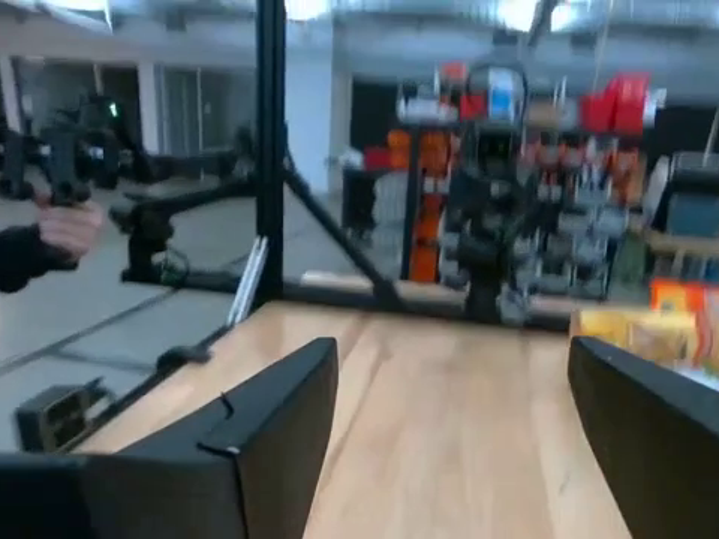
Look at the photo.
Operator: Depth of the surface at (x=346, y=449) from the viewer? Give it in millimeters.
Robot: Around 462 mm.
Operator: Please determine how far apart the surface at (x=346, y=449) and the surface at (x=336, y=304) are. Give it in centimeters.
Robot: roughly 38.2 cm
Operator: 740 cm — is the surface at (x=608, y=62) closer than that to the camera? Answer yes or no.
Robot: yes
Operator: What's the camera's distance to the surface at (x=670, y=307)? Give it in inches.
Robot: Close to 22.3 in.
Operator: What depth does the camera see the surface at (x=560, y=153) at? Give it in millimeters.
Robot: 2087 mm, roughly.
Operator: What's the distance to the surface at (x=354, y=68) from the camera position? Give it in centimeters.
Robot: Looks like 382.0 cm.
